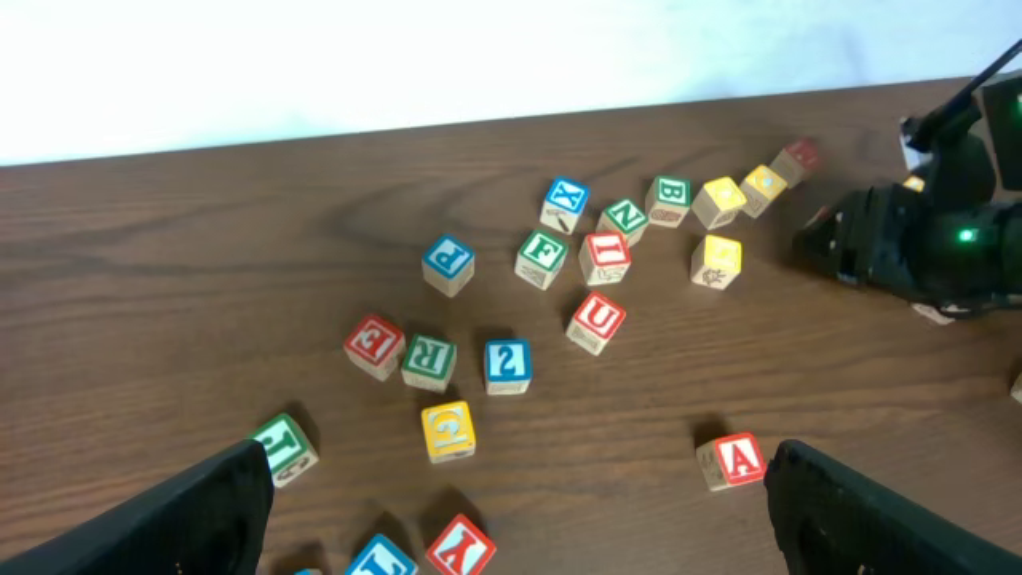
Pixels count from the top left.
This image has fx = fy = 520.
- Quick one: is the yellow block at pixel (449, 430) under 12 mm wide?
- No
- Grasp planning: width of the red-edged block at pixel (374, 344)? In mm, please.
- 36 mm
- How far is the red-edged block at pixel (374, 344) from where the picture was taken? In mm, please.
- 351 mm
